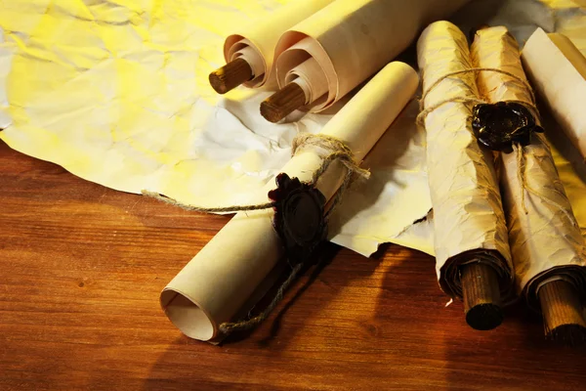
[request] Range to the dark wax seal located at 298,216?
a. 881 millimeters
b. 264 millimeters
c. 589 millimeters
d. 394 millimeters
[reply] c.
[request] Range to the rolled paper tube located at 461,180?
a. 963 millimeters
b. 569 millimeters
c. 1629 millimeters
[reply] b.
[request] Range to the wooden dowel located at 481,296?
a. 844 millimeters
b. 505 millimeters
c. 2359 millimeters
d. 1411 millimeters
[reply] b.
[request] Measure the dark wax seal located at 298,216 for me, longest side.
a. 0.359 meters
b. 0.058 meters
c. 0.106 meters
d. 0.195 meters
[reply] b.
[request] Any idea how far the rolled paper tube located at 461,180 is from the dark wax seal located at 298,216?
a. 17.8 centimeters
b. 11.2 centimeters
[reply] b.
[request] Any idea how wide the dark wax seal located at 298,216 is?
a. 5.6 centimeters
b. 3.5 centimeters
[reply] b.
